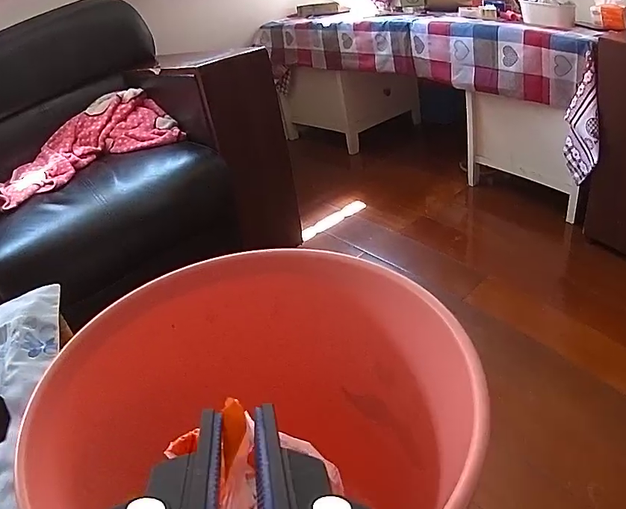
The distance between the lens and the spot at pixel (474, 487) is 0.140 m.
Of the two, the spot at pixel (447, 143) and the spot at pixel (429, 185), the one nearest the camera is the spot at pixel (429, 185).
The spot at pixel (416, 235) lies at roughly 1.219 m from the camera.
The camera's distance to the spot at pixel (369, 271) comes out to 0.255 m.
